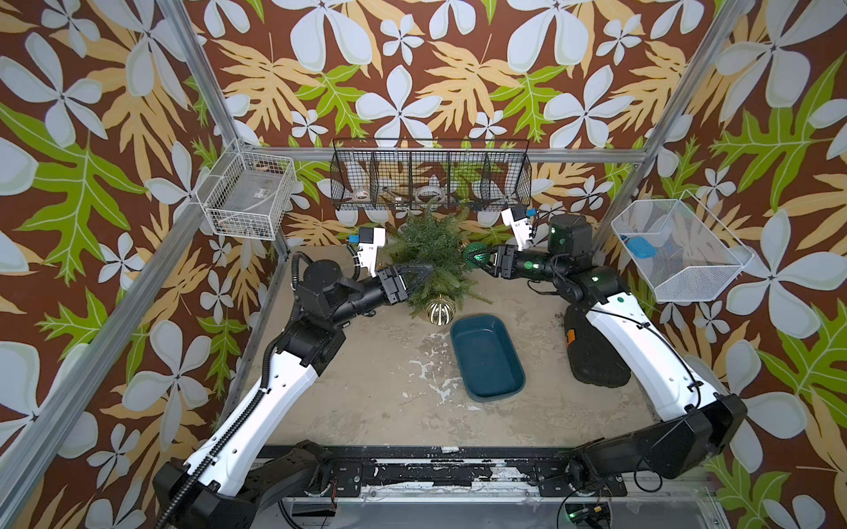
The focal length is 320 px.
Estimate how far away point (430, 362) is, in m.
0.947
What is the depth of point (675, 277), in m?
0.696
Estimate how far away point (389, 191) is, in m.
1.008
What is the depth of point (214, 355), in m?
0.867
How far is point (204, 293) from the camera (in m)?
0.820
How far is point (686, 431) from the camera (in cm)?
39.4
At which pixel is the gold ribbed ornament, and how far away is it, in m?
(440, 311), 0.754 m
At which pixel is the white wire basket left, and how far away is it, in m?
(244, 192), 0.876 m
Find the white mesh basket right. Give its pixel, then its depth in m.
(683, 257), 0.831 m
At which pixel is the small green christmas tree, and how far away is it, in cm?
(429, 232), 79.4 cm
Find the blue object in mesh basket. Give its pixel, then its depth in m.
(642, 247), 0.877 m
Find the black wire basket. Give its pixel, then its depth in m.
(412, 173), 0.990 m
